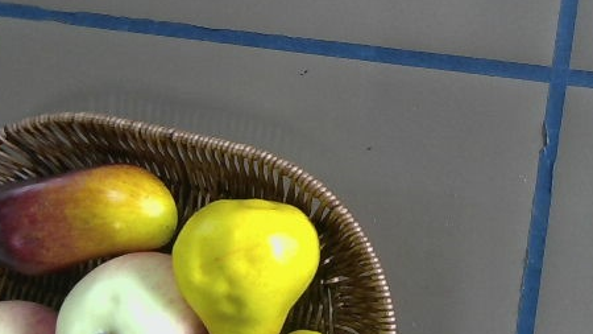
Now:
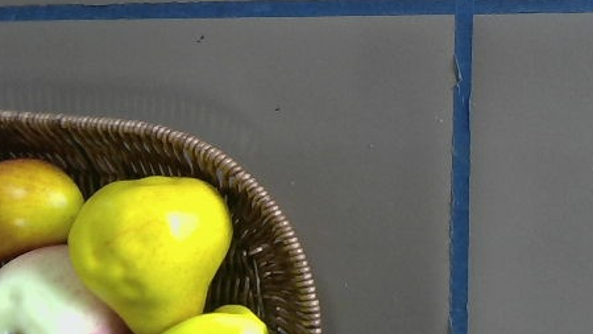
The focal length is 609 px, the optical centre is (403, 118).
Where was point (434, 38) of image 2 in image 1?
[527, 102]
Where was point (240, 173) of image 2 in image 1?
[339, 207]
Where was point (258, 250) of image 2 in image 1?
[335, 280]
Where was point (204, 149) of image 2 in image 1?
[307, 180]
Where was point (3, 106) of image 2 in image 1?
[108, 111]
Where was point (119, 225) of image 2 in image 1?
[230, 243]
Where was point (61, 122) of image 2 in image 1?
[173, 136]
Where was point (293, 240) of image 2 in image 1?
[381, 277]
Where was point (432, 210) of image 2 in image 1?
[506, 265]
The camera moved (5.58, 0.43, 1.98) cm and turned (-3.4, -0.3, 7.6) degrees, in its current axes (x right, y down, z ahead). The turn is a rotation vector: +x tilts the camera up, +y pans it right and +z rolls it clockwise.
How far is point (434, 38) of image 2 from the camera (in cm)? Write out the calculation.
In image 1: (527, 102)
Lens distortion: small
Without the rotation = (527, 102) rotated by (3.4, 0.3, -7.6) degrees = (525, 49)
Shift in x = 525 - 434 = 91 px
Pixels from centre = 525 - 403 = 122 px
Depth = (focal length * move right - pixels from centre * move ahead) / shift = (609 * 5.58 - 122 * 1.98) / 91 = (3398.22 - 241.56) / 91 = 3156.66 / 91 = 34.7 cm
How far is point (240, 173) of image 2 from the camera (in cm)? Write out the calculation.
In image 1: (339, 207)
Lens distortion: small
Without the rotation = (339, 207) rotated by (3.4, 0.3, -7.6) degrees = (353, 178)
Shift in x = 353 - 240 = 113 px
Pixels from centre = 353 - 403 = -50 px
Depth = (focal length * move right - pixels from centre * move ahead) / shift = (609 * 5.58 - (-50) * 1.98) / 113 = (3398.22 - (-99)) / 113 = 3497.22 / 113 = 30.9 cm
